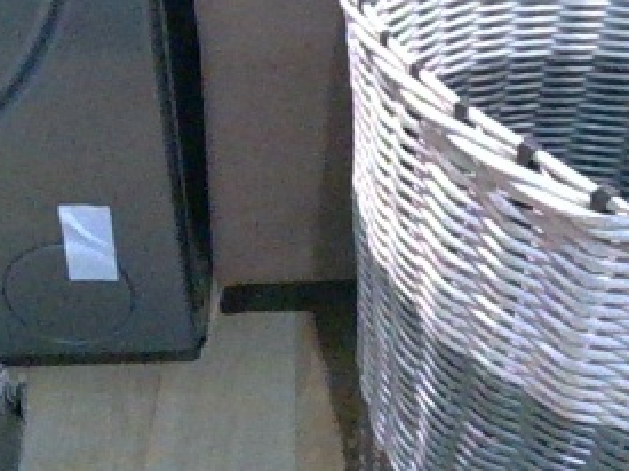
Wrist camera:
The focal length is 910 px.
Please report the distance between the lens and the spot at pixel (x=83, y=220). 729 mm.
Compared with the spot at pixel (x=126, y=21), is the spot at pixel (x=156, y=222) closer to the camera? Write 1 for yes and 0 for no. 0
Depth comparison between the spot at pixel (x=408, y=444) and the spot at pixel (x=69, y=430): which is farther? The spot at pixel (x=69, y=430).
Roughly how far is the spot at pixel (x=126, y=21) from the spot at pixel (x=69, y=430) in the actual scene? 372 mm.
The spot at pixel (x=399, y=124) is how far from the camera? 387 mm.
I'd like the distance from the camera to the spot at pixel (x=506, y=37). 650 mm.
